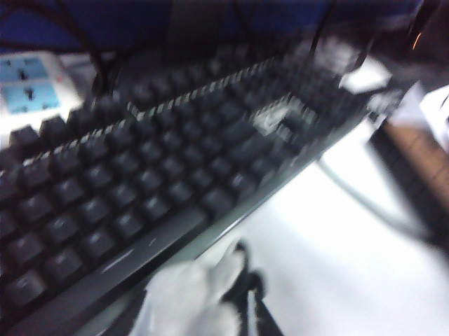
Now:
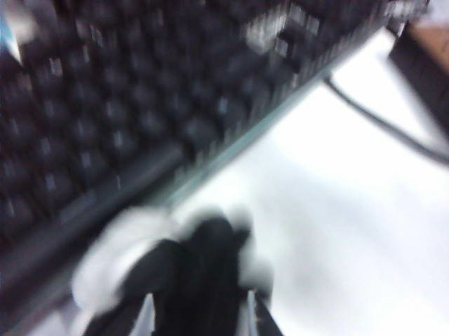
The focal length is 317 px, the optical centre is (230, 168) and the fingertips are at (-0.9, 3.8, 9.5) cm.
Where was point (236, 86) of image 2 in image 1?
[248, 164]
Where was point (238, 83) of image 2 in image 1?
[250, 161]
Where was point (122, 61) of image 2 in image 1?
[156, 136]
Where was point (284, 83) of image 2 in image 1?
[286, 163]
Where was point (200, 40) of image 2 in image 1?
[220, 123]
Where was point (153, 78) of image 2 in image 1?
[181, 151]
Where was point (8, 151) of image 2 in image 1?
[58, 208]
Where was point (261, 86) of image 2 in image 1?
[267, 164]
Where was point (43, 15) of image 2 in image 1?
[87, 87]
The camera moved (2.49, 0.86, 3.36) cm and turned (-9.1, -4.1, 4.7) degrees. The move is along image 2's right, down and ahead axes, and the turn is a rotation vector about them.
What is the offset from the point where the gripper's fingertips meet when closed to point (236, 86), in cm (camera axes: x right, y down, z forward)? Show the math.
In image 1: (248, 164)
Lens distortion: small
Without the rotation = (248, 164) rotated by (9.1, 4.1, -4.7) degrees = (269, 110)
Disparity in x = 269 - 236 = 33 px
Pixels from centre = 269 - 230 = 39 px
Depth = (focal length * move right - pixels from centre * move ahead) / disparity = (317 * 2.49 - 39 * 3.36) / 33 = (789.33 - 131.04) / 33 = 658.29 / 33 = 19.9 cm
Right of the camera = (x - centre x) * depth / focal length = (236 - 230) * 19.9 / 317 = 0.4 cm
Down from the camera = (y - centre y) * depth / focal length = (86 - 168) * 19.9 / 317 = -5.1 cm
Offset = (right, down, depth) - fingertips = (0.4, -5.1, 19.9) - (-0.9, 3.8, 9.5) = (1.3, -8.9, 10.4) cm
Would closing now pinch that exact spot? no
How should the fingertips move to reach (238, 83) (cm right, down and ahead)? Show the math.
In image 1: (250, 161)
Lens distortion: small
Without the rotation = (250, 161) rotated by (9.1, 4.1, -4.7) degrees = (271, 107)
Disparity in x = 271 - 238 = 33 px
Pixels from centre = 271 - 230 = 41 px
Depth = (focal length * move right - pixels from centre * move ahead) / disparity = (317 * 2.49 - 41 * 3.36) / 33 = (789.33 - 137.76) / 33 = 651.57 / 33 = 19.7 cm
Right of the camera = (x - centre x) * depth / focal length = (238 - 230) * 19.7 / 317 = 0.5 cm
Down from the camera = (y - centre y) * depth / focal length = (83 - 168) * 19.7 / 317 = -5.3 cm
Offset = (right, down, depth) - fingertips = (0.5, -5.3, 19.7) - (-0.9, 3.8, 9.5) = (1.4, -9.1, 10.2) cm
Would closing now pinch that exact spot? no
